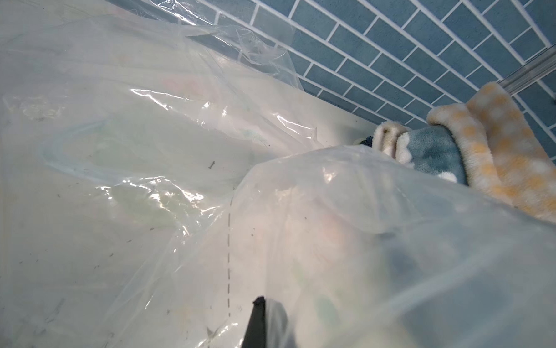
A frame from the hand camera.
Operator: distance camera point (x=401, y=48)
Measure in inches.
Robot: 17.8 in
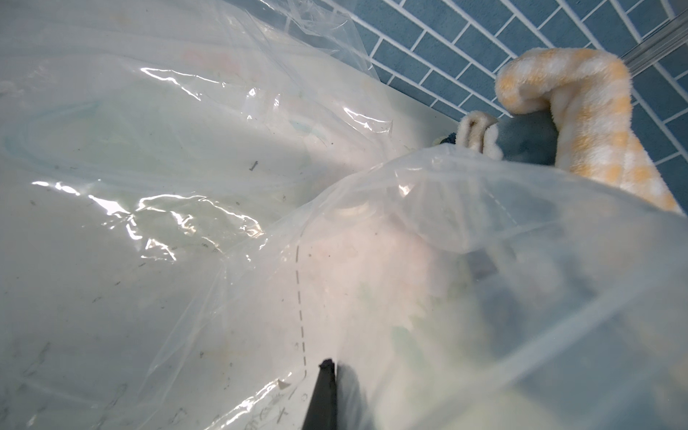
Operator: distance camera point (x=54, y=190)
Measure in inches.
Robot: 6.4 in
